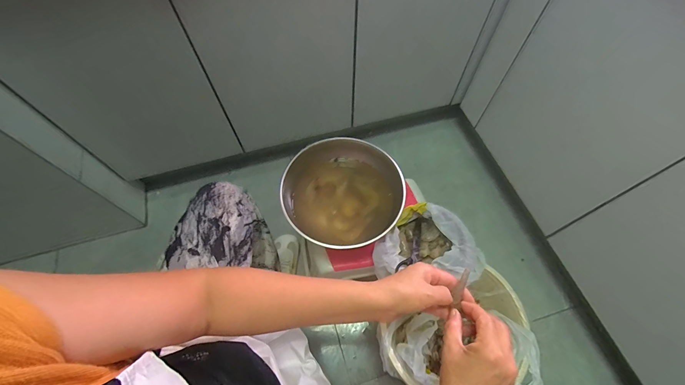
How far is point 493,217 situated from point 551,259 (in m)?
0.21

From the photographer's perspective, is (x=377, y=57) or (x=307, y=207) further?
(x=377, y=57)

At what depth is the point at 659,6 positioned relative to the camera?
2.167ft

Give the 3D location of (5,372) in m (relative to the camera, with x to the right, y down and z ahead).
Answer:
(-0.179, 0.096, 0.160)

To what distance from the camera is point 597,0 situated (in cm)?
71.1

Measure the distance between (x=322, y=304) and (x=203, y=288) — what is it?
5.14 inches

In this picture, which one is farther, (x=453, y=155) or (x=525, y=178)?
(x=453, y=155)

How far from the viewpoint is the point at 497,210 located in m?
1.04

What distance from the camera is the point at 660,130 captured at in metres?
0.75

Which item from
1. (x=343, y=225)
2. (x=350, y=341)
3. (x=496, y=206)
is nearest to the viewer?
(x=343, y=225)

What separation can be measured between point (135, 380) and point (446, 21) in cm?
98.9

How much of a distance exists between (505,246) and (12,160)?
1.36 metres

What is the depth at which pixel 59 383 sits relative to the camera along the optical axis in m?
0.19

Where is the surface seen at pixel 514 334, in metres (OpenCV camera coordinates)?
(0.334, 0.276, 0.585)

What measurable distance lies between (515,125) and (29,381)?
1.11 m

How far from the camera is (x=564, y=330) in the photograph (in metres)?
0.87

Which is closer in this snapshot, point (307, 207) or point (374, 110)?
point (307, 207)

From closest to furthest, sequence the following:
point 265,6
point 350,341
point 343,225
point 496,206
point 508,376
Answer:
point 508,376
point 343,225
point 265,6
point 350,341
point 496,206

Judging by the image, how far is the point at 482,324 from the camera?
33.9cm

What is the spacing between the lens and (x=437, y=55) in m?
0.94

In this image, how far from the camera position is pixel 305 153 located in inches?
26.62

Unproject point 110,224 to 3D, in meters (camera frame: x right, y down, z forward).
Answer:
(-0.737, 0.102, 0.958)

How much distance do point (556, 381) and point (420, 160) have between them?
766mm
